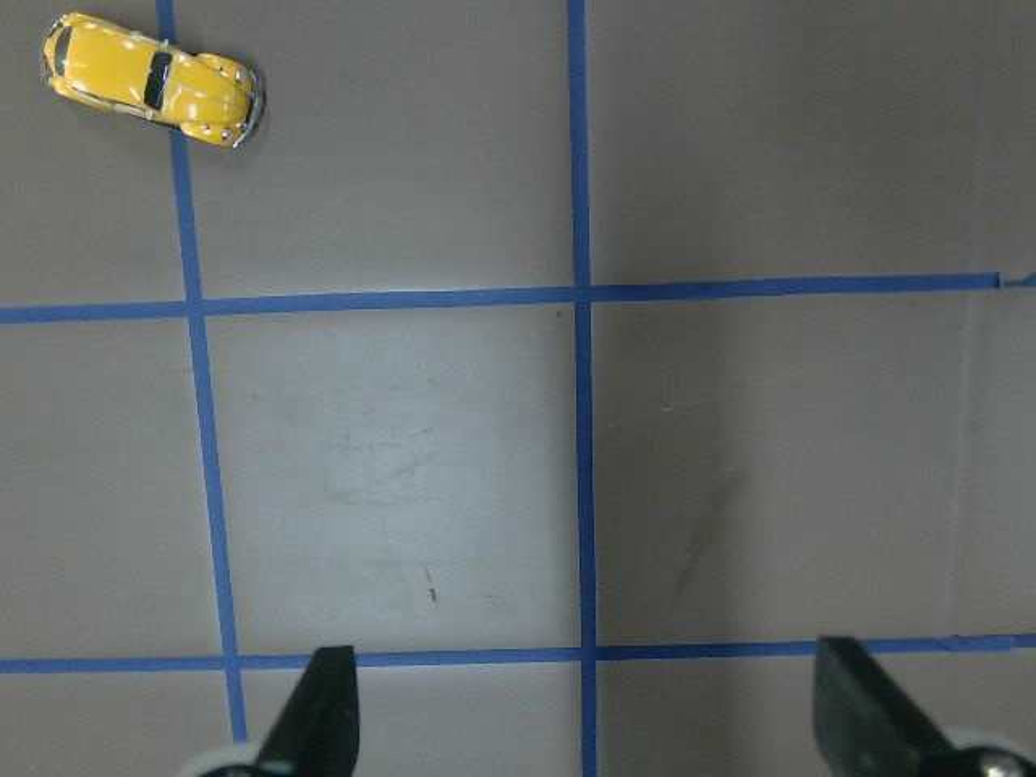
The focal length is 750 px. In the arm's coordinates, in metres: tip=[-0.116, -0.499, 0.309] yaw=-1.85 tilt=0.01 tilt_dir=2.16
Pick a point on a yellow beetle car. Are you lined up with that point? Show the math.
Yellow beetle car: at (102, 65)
Spot straight below the gripper: (549, 420)
Gap right in the image ≈ -0.243 m
Gap up in the image ≈ 0.211 m
Image right, in the arm's axes = (cos(yaw), sin(yaw)) = (cos(-1.85), sin(-1.85)) = (-0.276, -0.961)
Image up, in the arm's axes = (-sin(yaw), cos(yaw)) = (0.961, -0.276)
Move = gap right · image right + gap up · image up = -0.243 · (-0.276, -0.961) + 0.211 · (0.961, -0.276) = (0.270, 0.175) m
Goal = tip + move = (-0.116, -0.499) + (0.270, 0.175) = (0.154, -0.324) m
Distance to move = √(0.270² + 0.175²) = 0.322 m
Lined up (within 0.02 m)? 0.322 ≥ 0.02, so no
